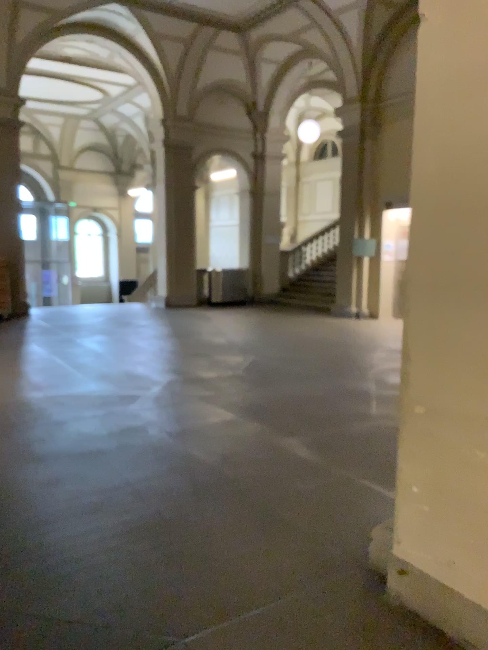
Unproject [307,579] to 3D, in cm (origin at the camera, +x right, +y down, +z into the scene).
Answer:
(30, 121, 260)

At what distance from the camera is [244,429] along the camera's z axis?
471 cm

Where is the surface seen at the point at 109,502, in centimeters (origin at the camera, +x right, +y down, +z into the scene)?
(-82, 109, 334)

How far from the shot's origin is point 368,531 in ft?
9.95

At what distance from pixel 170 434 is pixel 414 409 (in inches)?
106

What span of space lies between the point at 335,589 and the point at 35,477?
7.15 feet

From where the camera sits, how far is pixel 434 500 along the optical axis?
2229mm

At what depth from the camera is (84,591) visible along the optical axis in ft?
8.16

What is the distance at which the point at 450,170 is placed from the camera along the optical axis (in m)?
2.07

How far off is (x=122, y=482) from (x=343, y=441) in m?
1.79

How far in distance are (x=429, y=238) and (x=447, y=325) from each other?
350 millimetres

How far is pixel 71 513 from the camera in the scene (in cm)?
321

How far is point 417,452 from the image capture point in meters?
2.30

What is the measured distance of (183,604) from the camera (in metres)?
2.41

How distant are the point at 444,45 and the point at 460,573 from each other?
2.03 meters

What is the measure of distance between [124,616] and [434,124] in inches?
93.4

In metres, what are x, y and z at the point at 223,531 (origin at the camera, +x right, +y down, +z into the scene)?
(-0.12, 1.15, 3.04)

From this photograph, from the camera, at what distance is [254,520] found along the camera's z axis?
3158 mm
